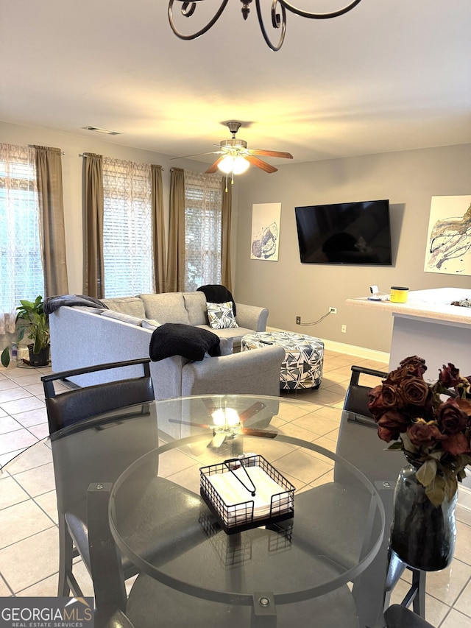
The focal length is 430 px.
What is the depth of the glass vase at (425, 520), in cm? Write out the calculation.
Edge pixels: (414, 467), (404, 564)
Physical size ≈ 22.7 cm
Size in pixels = sqrt((414 - 404)^2 + (564 - 467)^2) = 98 px
Distance from the camera = focal length * physical size / size in pixels = 430 * 22.7 / 98 = 99.6 cm
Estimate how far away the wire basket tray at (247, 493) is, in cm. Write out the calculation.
Edge pixels: (199, 492), (294, 492)
Physical size ≈ 26.9 cm
Size in pixels = 294 - 199 = 95 px
Distance from the camera = focal length * physical size / size in pixels = 430 * 26.9 / 95 = 121.8 cm
